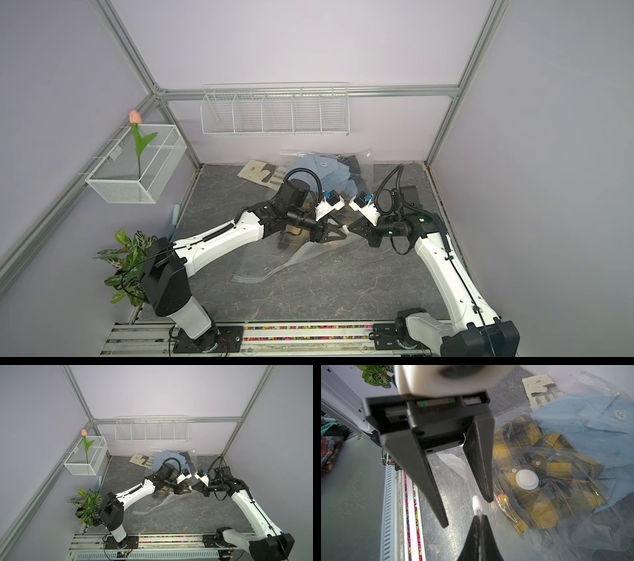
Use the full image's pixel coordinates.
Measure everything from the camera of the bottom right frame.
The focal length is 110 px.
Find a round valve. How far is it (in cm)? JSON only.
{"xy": [526, 479], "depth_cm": 30.8}
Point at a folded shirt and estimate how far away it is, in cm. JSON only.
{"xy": [541, 460], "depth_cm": 32.7}
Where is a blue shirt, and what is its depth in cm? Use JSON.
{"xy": [592, 424], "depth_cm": 31.6}
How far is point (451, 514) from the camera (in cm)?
33.2
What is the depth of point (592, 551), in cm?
22.8
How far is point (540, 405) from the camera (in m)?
0.452
